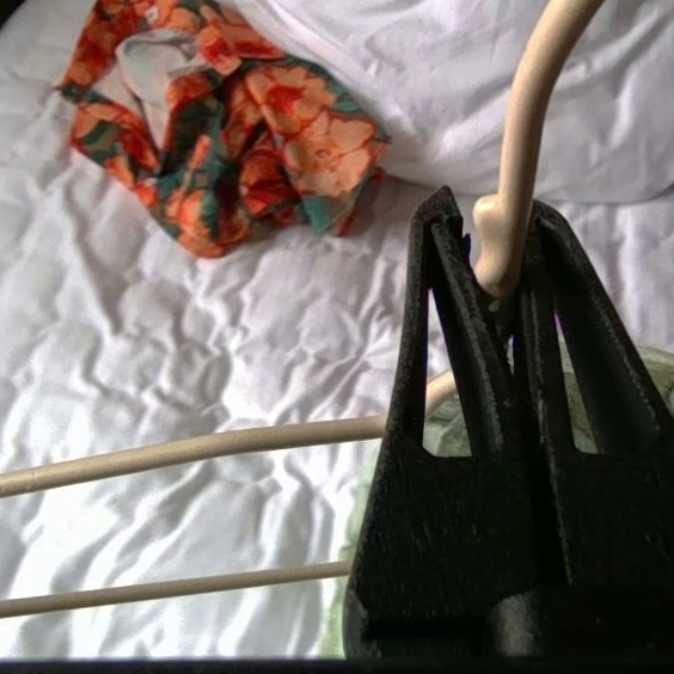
Operator: Give your best guess for how wide the orange patterned garment is. I need it in centimeters. Just the number.
Robot: 23
Operator: The orange patterned garment is how far from the camera in centimeters? Just the number.
Robot: 77
